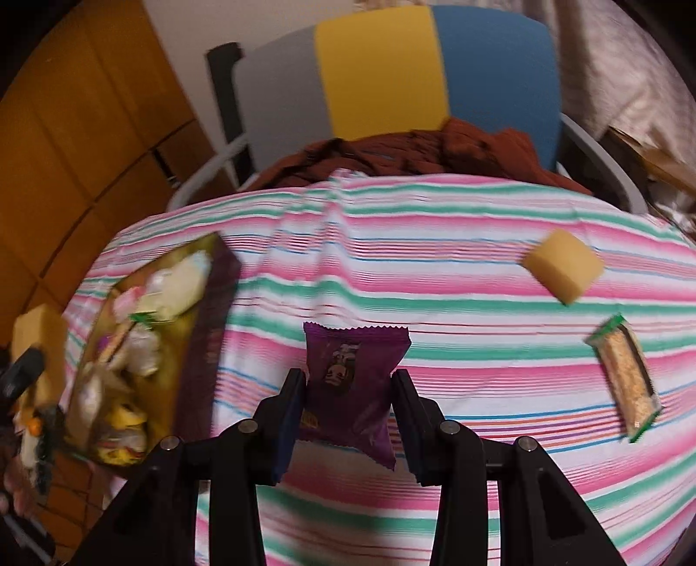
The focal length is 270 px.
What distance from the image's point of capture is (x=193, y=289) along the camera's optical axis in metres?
0.28

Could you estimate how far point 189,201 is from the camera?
716 mm

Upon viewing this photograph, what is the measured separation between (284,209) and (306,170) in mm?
283

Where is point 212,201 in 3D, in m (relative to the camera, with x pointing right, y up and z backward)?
(-0.280, 0.217, -0.481)

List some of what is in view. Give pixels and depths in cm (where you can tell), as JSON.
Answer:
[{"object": "yellow sponge cube", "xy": [563, 265], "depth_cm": 18.0}, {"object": "purple snack packet", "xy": [355, 387], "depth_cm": 10.2}, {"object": "striped cloth", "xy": [435, 304], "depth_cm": 22.6}, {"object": "crumbly bar", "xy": [627, 379]}, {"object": "rust-brown garment", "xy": [435, 147], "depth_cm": 54.0}]

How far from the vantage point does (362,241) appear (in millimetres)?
289

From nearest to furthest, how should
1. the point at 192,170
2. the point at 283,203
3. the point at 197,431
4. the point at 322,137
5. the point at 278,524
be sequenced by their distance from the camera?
the point at 278,524 < the point at 197,431 < the point at 283,203 < the point at 322,137 < the point at 192,170

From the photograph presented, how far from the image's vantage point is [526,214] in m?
0.26

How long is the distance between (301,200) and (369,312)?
0.23 m

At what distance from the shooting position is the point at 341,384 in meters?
0.10

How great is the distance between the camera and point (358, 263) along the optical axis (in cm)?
27.0

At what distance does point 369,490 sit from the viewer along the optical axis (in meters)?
0.15

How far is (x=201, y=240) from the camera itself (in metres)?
0.29

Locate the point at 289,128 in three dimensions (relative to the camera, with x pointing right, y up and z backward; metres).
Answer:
(-0.205, 0.630, -0.793)

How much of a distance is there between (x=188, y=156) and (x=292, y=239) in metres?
1.28

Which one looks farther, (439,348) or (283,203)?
(283,203)

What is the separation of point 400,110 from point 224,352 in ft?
2.63

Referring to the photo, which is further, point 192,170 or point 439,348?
point 192,170
